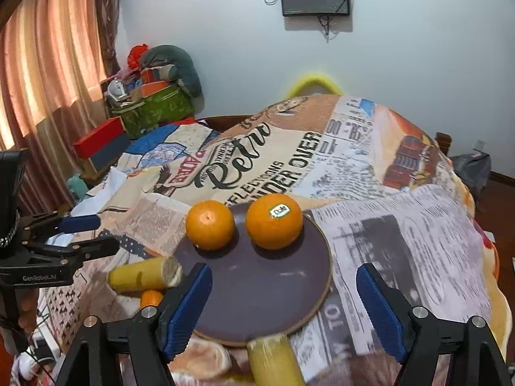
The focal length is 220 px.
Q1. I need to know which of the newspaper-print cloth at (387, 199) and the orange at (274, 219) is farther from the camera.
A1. Given the newspaper-print cloth at (387, 199) and the orange at (274, 219), the farther one from the lens is the newspaper-print cloth.

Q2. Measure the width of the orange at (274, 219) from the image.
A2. The real-world width of the orange at (274, 219) is close to 6.5cm.

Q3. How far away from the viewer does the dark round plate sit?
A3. Seen from the camera, the dark round plate lies at a depth of 23.0cm.

